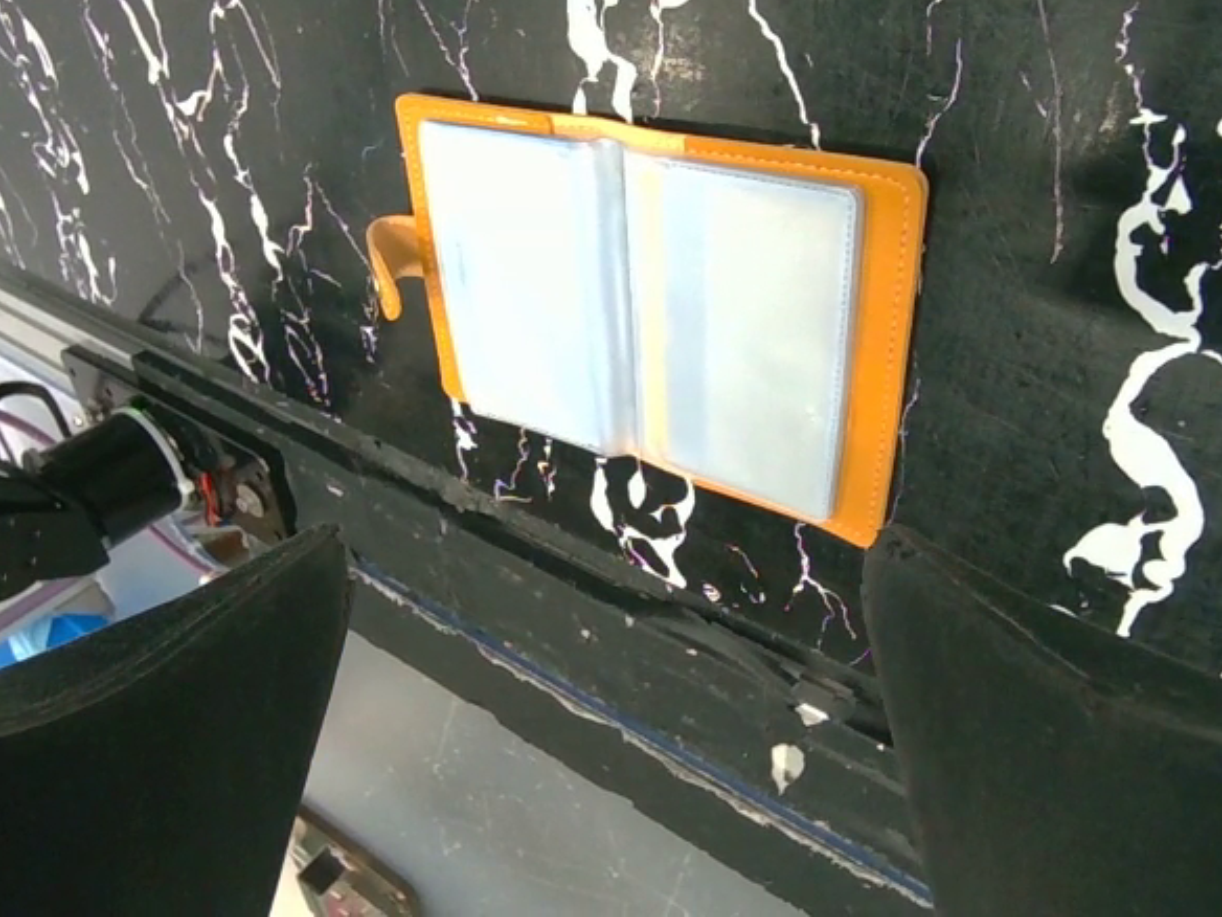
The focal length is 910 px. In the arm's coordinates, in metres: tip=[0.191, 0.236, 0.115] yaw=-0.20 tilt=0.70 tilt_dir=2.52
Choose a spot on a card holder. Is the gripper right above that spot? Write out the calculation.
Card holder: pixel (670, 273)
Where the gripper would land: (845, 322)
Error right in the image ≈ -0.048 m
Error up in the image ≈ -0.001 m
Image right, in the arm's axes = (cos(yaw), sin(yaw)) = (cos(-0.20), sin(-0.20)) = (0.980, -0.199)
Image up, in the arm's axes = (-sin(yaw), cos(yaw)) = (0.199, 0.980)
Move = error right × image right + error up × image up = -0.048 × (0.980, -0.199) + (-0.001) × (0.199, 0.980) = (-0.047, 0.009) m
New position = tip + move = (0.191, 0.236) + (-0.047, 0.009) = (0.144, 0.245) m
Length of the move = √((-0.047)² + 0.009²) = 0.048 m
Lined up (within 0.02 m)? 0.048 ≥ 0.02, so no
